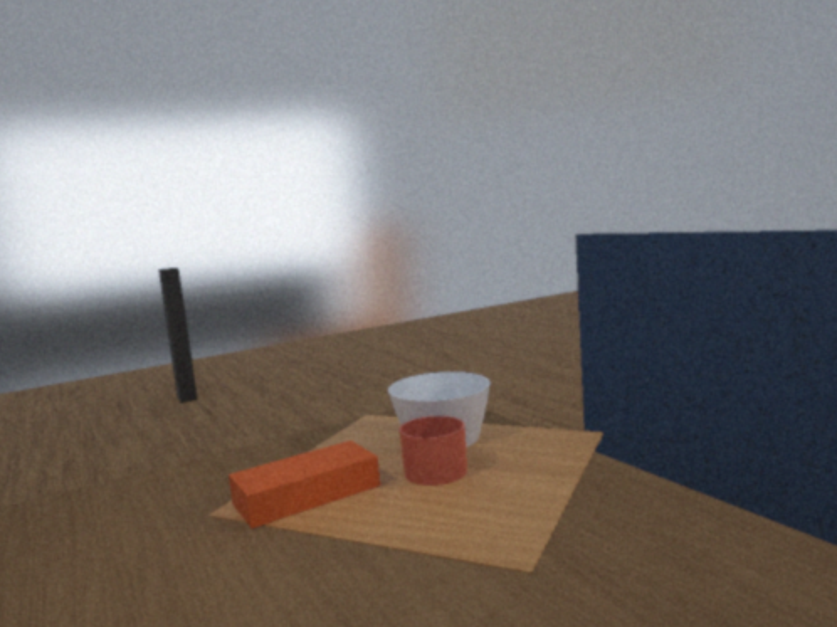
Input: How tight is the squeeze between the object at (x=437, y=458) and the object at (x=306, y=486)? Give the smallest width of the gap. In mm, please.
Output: 32 millimetres
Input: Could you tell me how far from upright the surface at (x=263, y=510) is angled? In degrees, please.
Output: 0 deg
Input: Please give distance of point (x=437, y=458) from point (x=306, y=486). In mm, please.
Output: 151 millimetres
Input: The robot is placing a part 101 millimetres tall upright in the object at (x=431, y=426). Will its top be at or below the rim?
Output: No
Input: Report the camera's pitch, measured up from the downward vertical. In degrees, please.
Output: 81 deg
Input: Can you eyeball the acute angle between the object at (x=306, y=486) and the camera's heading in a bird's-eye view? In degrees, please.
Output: 59 deg
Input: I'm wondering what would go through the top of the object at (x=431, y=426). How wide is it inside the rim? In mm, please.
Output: 75 millimetres
